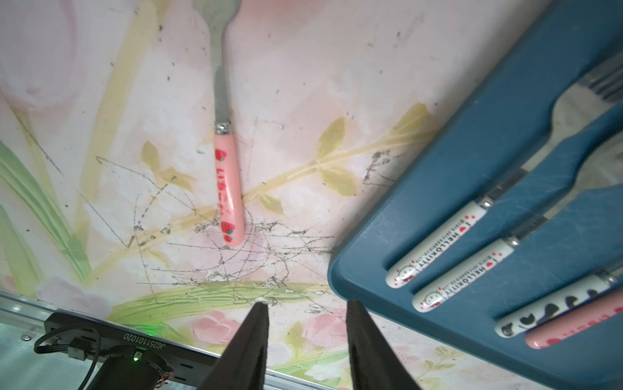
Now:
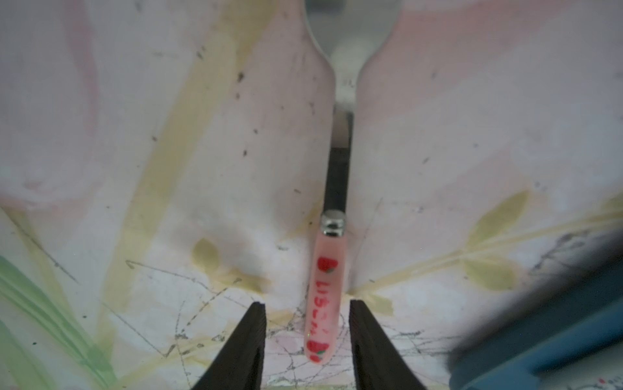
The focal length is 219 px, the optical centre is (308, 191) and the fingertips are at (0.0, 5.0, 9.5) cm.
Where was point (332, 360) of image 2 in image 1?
[250, 256]
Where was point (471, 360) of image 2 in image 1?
[337, 251]
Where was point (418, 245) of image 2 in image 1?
[287, 155]
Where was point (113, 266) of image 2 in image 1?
[87, 160]
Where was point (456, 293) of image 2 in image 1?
[321, 197]
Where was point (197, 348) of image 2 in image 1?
[150, 240]
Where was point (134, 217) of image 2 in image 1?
[100, 121]
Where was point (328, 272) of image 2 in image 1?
[221, 160]
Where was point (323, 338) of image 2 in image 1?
[229, 219]
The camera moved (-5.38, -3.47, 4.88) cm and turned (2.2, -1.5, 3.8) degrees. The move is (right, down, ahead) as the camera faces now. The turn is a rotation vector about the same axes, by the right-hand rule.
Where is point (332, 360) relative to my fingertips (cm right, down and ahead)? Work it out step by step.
Same point in image 1: (250, 256)
Lens distortion: small
Without the rotation = (250, 256) rotated by (-2.2, 1.5, -3.8) degrees = (260, 268)
Shift in y = 268 - 360 = -92 px
Pixels from centre = 268 - 191 = 77 px
Depth = (focal length * move down - pixels from centre * move ahead) / shift = (219 * (-3.47) - 77 * 4.88) / (-92) = (-759.93 - 375.76) / (-92) = -1135.69 / (-92) = 12.3 cm
Right of the camera ≈ 1.4 cm
Down from the camera ≈ 8.9 cm
Offset = (right, down, depth) - fingertips = (1.4, 8.9, 12.3) - (0.0, 5.0, 9.5) = (1.4, 3.9, 2.8) cm
Between the fingers? no
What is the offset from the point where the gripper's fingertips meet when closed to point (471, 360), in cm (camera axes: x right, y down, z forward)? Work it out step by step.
Same point in image 1: (337, 251)
Lens distortion: small
Without the rotation = (337, 251) rotated by (-2.2, 1.5, -3.8) degrees = (347, 258)
Shift in x = 347 - 471 = -124 px
Pixels from centre = 347 - 308 = 39 px
Depth = (focal length * move right - pixels from centre * move ahead) / shift = (219 * (-5.38) - 39 * 4.88) / (-124) = (-1178.22 - 190.32) / (-124) = -1368.54 / (-124) = 11.0 cm
Right of the camera ≈ 8.3 cm
Down from the camera ≈ 8.0 cm
Offset = (right, down, depth) - fingertips = (8.3, 8.0, 11.0) - (0.0, 5.0, 9.5) = (8.3, 3.0, 1.5) cm
Between the fingers? no
